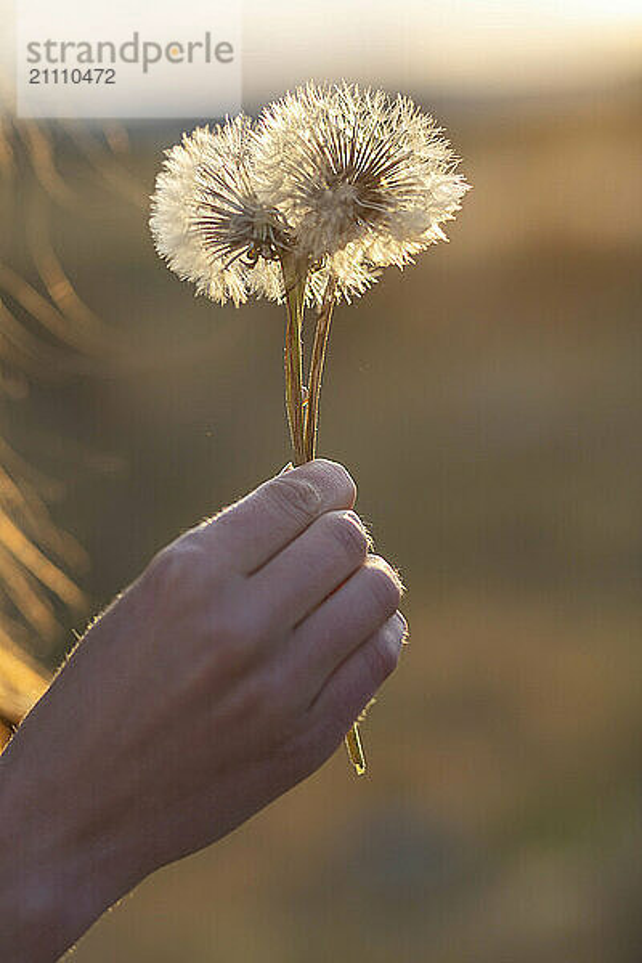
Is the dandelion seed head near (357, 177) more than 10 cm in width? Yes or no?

No

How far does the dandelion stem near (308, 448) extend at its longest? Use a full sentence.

The physical length of the dandelion stem near (308, 448) comes to roughly 15 cm.

